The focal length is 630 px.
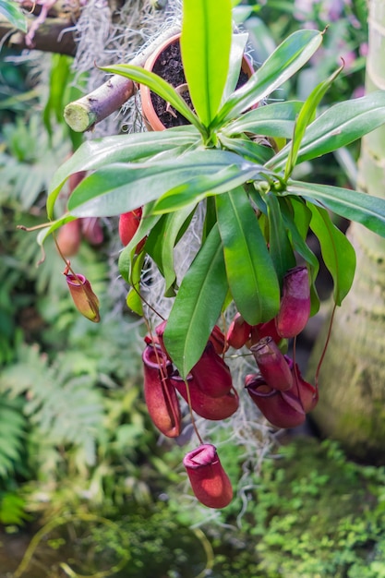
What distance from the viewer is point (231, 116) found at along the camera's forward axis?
2.65ft

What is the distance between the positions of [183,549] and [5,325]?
101 cm

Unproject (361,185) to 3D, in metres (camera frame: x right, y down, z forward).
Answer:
(0.39, -0.24, 1.45)

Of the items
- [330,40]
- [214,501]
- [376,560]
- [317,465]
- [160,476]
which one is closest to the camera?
[214,501]

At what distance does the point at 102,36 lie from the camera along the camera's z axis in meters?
1.35

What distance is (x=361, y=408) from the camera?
5.31 ft

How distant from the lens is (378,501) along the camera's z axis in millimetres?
1558

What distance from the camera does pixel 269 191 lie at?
0.81 m

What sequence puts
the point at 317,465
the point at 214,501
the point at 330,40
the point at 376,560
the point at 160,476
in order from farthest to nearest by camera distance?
the point at 330,40 → the point at 160,476 → the point at 317,465 → the point at 376,560 → the point at 214,501

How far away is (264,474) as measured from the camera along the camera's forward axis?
69.1 inches

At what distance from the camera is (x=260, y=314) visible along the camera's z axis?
776 millimetres

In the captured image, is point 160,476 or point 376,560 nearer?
point 376,560

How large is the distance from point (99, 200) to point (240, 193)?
204 mm

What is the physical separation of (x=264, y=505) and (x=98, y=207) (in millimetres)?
1291

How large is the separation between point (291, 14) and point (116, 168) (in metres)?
2.18

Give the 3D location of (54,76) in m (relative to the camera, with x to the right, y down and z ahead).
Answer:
(-0.35, -0.54, 1.59)

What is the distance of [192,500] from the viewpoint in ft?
6.18

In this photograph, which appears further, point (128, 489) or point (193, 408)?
point (128, 489)

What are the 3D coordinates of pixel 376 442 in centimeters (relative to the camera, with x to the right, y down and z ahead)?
(48, 40, 163)

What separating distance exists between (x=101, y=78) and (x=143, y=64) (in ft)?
1.51

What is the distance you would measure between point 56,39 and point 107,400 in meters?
1.22

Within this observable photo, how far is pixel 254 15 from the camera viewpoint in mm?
2375

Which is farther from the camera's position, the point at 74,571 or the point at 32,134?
the point at 32,134
